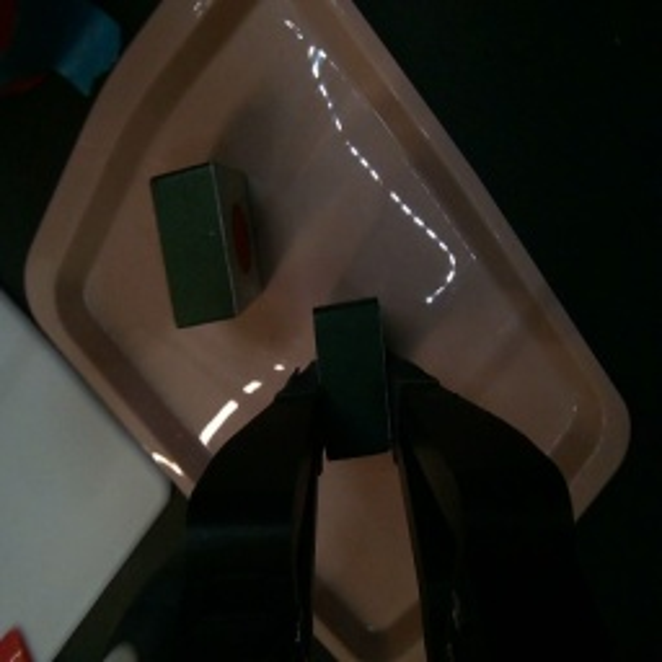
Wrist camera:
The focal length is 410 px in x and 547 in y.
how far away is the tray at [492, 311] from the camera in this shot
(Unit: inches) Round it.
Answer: 6in.
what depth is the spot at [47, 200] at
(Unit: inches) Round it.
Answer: 6in.
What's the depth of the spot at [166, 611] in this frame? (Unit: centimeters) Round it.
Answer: 19cm.
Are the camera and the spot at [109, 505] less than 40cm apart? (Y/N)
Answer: Y.
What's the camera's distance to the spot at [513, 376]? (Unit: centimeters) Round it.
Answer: 17cm.
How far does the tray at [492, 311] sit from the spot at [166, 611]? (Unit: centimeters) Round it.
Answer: 18cm.
